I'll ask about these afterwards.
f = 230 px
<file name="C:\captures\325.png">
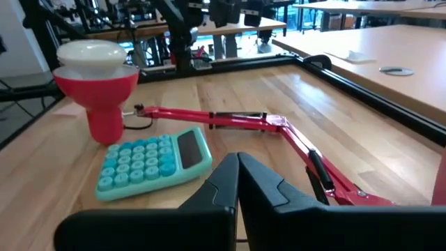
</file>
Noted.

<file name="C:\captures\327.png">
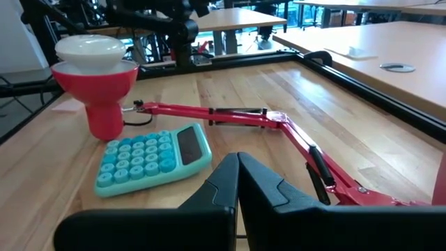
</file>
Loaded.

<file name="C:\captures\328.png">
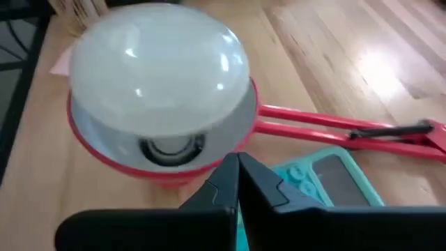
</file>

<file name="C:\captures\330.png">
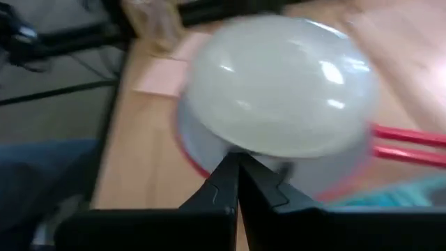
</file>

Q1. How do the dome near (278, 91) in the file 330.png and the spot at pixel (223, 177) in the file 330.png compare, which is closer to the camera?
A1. The spot at pixel (223, 177) in the file 330.png

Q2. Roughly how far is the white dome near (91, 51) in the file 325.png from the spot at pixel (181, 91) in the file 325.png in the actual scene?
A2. 285 millimetres

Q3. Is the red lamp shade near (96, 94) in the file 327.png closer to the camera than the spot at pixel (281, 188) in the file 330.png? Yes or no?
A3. No

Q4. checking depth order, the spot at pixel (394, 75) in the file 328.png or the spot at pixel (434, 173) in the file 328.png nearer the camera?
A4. The spot at pixel (434, 173) in the file 328.png

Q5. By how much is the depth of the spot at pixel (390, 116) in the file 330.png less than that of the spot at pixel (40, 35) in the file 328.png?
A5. 125 millimetres

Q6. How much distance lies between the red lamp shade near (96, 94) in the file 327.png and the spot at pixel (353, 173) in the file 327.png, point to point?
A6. 362 millimetres

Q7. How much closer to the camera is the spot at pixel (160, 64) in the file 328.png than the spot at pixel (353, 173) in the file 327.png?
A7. 157 millimetres

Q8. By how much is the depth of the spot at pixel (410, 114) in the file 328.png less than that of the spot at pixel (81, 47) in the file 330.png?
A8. 198 millimetres

